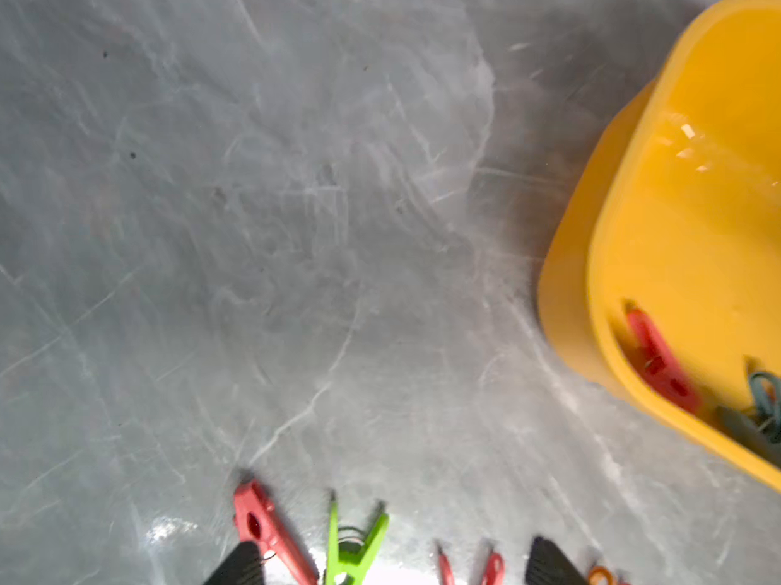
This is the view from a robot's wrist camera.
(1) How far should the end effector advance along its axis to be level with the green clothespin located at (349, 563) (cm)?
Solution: ~6.1 centimeters
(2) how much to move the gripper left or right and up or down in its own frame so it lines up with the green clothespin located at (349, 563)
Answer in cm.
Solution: Left: 2.4 centimeters / down: 8.7 centimeters
